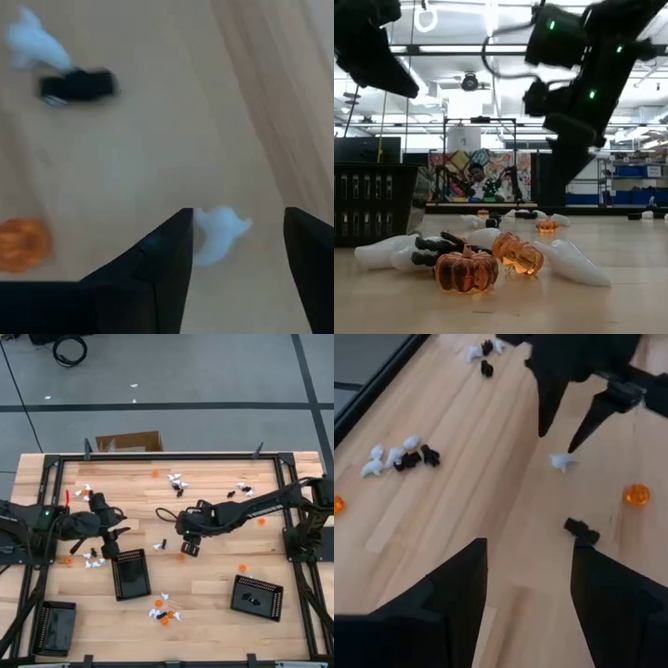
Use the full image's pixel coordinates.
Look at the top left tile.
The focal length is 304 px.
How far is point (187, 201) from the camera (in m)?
0.152
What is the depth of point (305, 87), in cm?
16.9
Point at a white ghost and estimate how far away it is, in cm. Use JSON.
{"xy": [221, 231], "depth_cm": 15.2}
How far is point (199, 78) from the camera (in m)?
0.161
